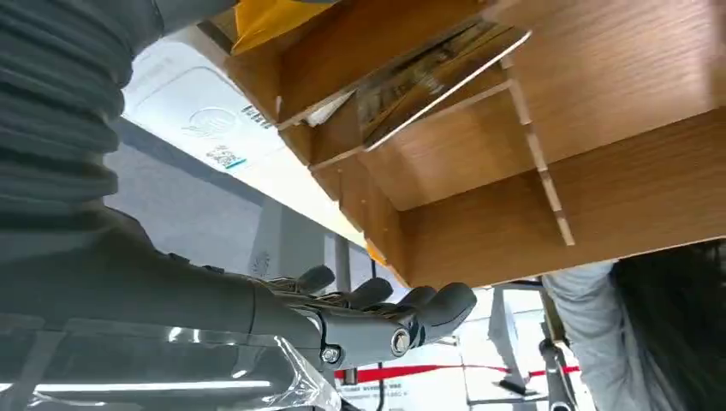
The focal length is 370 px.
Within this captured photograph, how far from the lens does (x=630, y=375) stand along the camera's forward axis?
1.714 ft

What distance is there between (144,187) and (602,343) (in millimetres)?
1755

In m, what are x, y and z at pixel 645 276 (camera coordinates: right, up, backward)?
(0.410, -0.100, -0.534)

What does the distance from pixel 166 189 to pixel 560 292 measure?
1654 mm

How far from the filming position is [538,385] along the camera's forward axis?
330.3 centimetres

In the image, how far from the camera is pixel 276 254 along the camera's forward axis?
1200 mm

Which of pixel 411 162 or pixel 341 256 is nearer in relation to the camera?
pixel 411 162

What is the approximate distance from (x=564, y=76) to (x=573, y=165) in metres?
0.057

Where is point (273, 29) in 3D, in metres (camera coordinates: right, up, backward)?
(-0.036, 0.072, -0.148)

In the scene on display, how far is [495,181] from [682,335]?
0.459 metres

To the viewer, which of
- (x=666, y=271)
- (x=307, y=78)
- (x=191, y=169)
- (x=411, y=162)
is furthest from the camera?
(x=191, y=169)

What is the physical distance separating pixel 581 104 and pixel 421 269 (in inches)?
5.04

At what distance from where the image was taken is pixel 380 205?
232 mm

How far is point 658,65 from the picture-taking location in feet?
0.567

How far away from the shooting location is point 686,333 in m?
0.481

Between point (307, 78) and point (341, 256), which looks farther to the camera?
point (341, 256)

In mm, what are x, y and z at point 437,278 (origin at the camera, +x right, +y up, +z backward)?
(45, -44, -228)

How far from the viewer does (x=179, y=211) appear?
186.3cm

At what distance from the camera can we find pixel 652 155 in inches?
7.63

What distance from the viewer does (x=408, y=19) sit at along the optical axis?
144 mm

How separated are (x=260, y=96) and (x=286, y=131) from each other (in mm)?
19

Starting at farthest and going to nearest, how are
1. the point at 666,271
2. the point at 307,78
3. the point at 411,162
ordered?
the point at 666,271
the point at 411,162
the point at 307,78

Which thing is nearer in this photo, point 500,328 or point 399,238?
point 399,238
